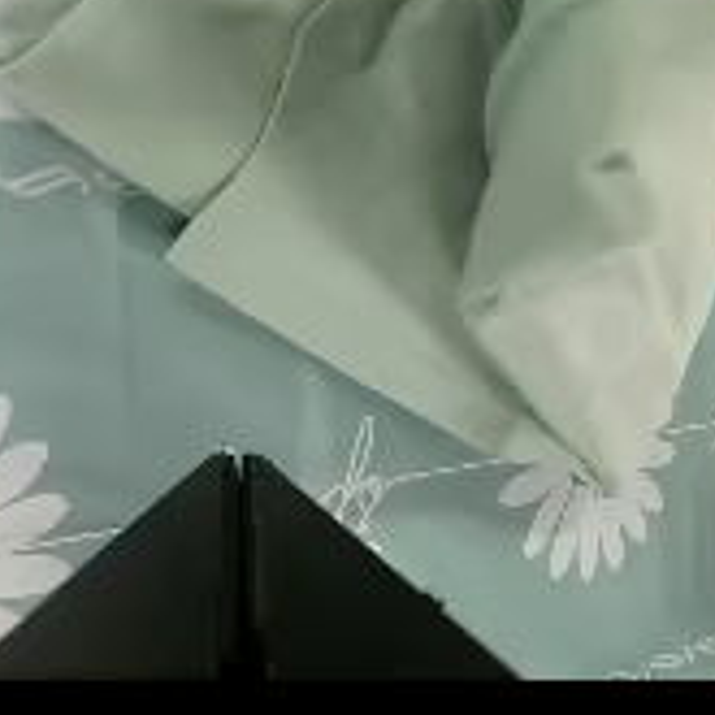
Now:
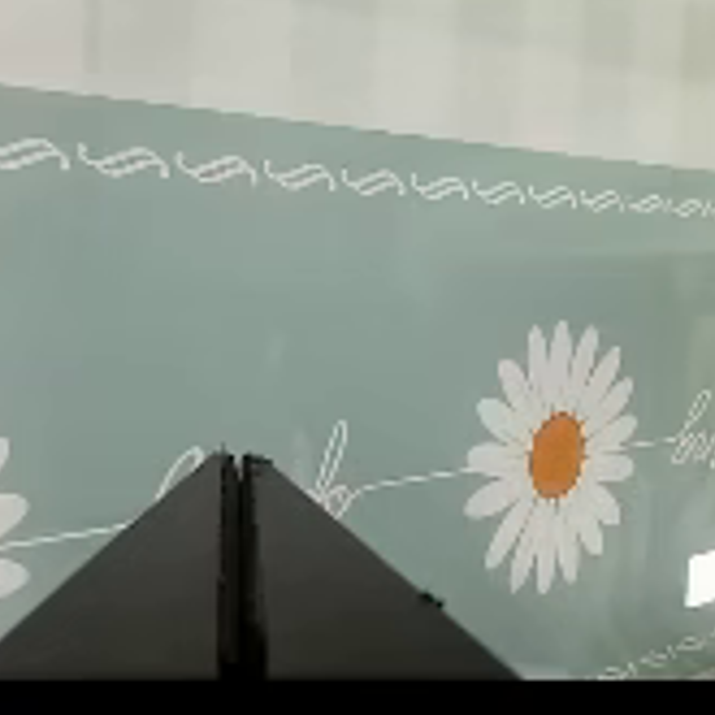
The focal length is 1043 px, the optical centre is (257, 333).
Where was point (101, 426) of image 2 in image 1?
[133, 429]
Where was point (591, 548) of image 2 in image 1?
[635, 534]
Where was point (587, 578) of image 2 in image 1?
[632, 565]
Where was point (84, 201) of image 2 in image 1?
[105, 220]
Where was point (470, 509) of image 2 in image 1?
[505, 497]
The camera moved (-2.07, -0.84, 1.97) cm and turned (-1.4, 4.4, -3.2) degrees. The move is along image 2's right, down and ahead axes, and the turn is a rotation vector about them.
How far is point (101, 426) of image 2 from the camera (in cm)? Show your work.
In image 1: (133, 429)
Lens distortion: small
Without the rotation = (133, 429) rotated by (1.4, -4.4, 3.2) degrees = (47, 395)
Parallax in x = 47 - 101 = -54 px
Pixels from centre = 47 - 257 = -210 px
Depth = (focal length * move right - pixels from centre * move ahead) / parallax = (1043 * (-2.07) - (-210) * 1.97) / (-54) = (-2159.01 - (-413.7)) / (-54) = -1745.31 / (-54) = 32.3 cm
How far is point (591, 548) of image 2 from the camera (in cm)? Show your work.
In image 1: (635, 534)
Lens distortion: small
Without the rotation = (635, 534) rotated by (1.4, -4.4, 3.2) degrees = (535, 521)
Parallax in x = 535 - 591 = -56 px
Pixels from centre = 535 - 257 = 278 px
Depth = (focal length * move right - pixels from centre * move ahead) / parallax = (1043 * (-2.07) - 278 * 1.97) / (-56) = (-2159.01 - 547.66) / (-56) = -2706.67 / (-56) = 48.3 cm
